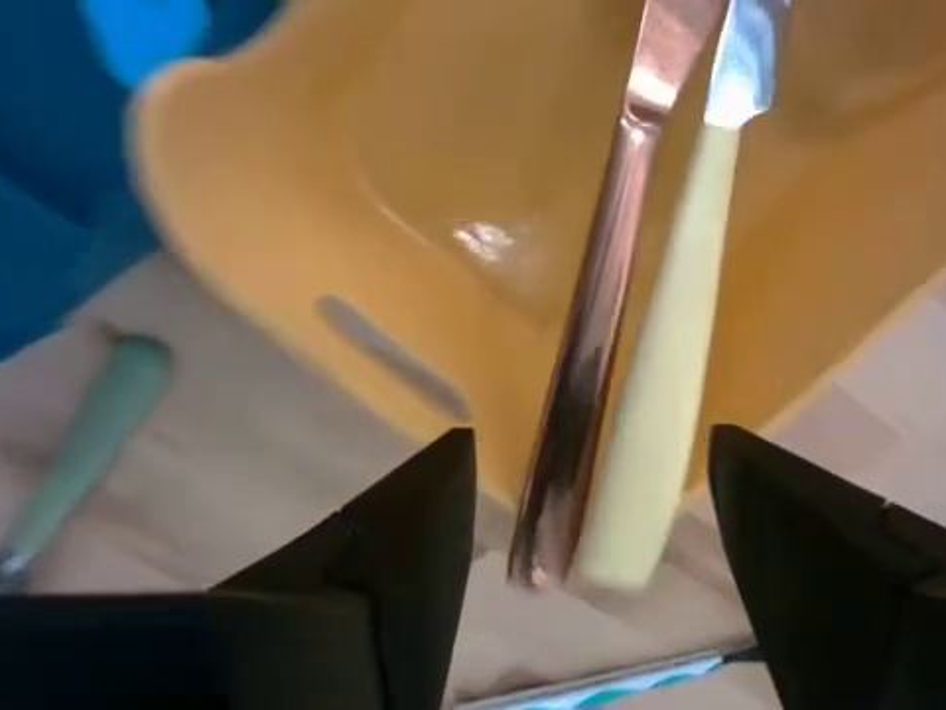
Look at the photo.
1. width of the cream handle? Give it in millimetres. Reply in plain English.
16 millimeters or so.
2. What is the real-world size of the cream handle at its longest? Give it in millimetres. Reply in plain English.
I'd say 110 millimeters.
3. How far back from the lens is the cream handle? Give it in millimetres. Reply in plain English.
It's 143 millimeters away.
